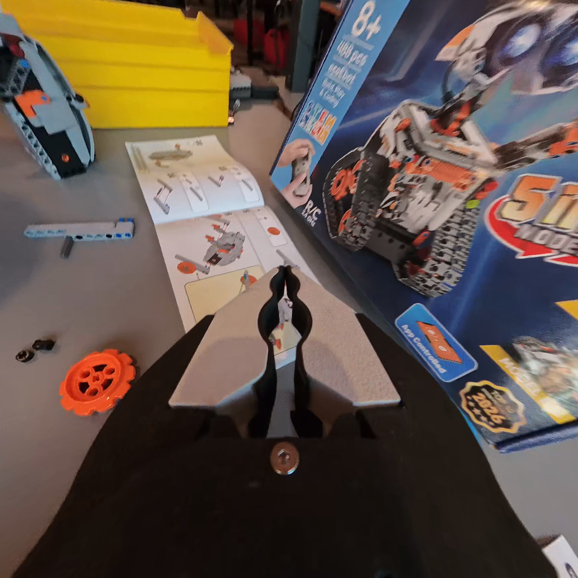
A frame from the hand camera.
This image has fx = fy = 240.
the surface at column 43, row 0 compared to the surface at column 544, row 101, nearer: The surface at column 544, row 101.
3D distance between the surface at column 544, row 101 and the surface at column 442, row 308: 12 centimeters.
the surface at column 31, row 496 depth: 13 centimeters.
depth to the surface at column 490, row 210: 14 centimeters.
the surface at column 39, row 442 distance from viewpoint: 14 centimeters.
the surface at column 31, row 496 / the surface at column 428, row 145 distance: 31 centimeters.
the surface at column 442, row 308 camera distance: 16 centimeters.
